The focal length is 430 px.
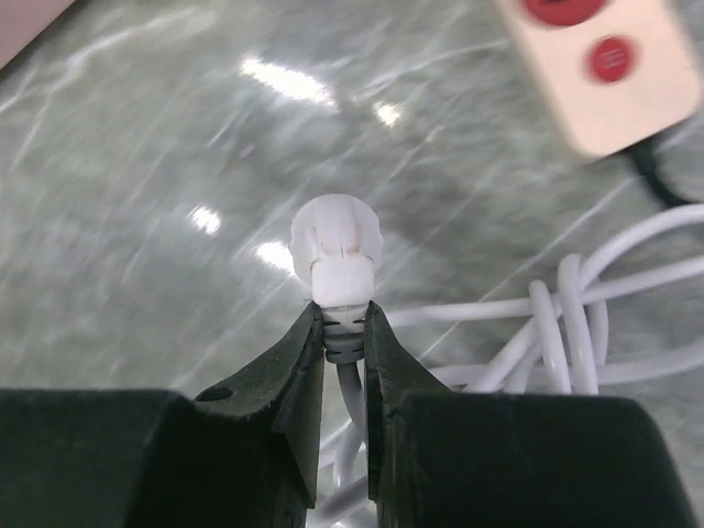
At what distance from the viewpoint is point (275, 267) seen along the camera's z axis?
0.232 metres

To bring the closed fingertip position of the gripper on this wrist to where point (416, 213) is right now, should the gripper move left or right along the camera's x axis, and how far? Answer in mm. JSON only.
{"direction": "right", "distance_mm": 32}

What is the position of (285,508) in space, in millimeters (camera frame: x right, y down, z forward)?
(-13, 44, 77)

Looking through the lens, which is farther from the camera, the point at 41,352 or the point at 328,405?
the point at 41,352

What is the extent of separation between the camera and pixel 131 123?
0.245m

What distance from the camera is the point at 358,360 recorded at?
13.7 cm

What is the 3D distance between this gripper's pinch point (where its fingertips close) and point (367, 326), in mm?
28

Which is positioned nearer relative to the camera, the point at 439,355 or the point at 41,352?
the point at 439,355

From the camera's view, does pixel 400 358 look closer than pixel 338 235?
Yes

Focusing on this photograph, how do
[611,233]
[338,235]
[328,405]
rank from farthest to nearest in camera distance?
[328,405], [611,233], [338,235]

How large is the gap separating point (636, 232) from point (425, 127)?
0.339 ft

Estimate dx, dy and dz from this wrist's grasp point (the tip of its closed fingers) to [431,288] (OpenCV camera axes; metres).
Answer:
(0.040, -0.005, 0.063)

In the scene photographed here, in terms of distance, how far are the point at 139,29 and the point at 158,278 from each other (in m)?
0.140

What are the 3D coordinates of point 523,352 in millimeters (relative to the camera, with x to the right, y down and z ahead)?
(73, 41, 192)

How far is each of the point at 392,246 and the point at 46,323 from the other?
23.7 centimetres

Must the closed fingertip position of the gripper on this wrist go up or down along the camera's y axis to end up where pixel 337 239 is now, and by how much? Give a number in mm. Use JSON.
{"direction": "up", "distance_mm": 25}

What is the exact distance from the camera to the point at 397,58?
0.665ft

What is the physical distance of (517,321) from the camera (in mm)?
203

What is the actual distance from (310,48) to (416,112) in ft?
0.205

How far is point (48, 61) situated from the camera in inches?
10.02

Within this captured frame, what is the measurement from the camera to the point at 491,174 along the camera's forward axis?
198 millimetres

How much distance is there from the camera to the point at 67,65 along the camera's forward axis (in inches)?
9.91

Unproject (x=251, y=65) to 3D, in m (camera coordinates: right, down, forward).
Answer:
(-0.056, -0.101, 0.222)

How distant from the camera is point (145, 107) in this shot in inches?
9.50

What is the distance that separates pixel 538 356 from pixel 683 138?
110mm

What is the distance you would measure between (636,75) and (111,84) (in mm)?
261

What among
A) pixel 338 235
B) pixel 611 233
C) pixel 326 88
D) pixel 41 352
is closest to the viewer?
pixel 338 235
